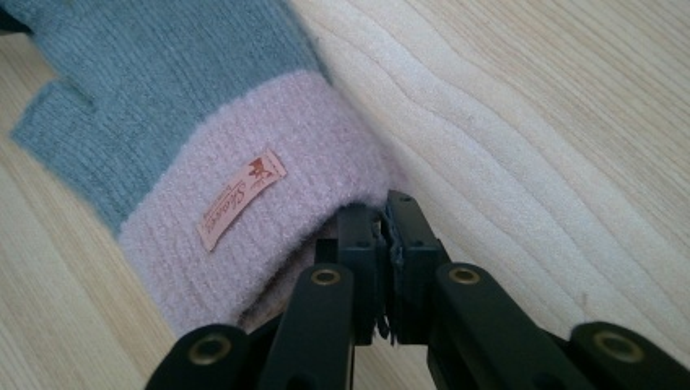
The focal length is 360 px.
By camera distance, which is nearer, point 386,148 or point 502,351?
point 502,351

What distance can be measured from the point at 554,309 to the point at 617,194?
4.8 centimetres

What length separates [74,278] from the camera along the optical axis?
0.448 feet

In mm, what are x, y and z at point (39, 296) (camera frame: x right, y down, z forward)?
(-118, 40, 136)

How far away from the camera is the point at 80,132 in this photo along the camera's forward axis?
0.124 m

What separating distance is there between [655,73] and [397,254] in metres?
0.134

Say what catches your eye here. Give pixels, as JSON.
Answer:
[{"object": "small salmon-coloured tag", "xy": [241, 197]}, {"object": "pink cuff", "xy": [269, 236]}]

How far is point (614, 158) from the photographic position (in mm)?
130

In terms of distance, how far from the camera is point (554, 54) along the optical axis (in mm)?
138

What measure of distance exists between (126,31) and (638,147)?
0.630ft

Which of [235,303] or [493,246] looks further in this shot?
[493,246]

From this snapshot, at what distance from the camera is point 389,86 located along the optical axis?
5.53 inches

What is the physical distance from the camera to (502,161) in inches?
5.22

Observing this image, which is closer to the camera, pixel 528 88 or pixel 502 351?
pixel 502 351

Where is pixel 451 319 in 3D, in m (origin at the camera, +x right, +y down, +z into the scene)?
(0.019, 0.022, 0.063)

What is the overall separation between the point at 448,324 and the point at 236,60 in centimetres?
11.0

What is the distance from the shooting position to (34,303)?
13.6 cm

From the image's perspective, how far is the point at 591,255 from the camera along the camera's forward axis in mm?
125
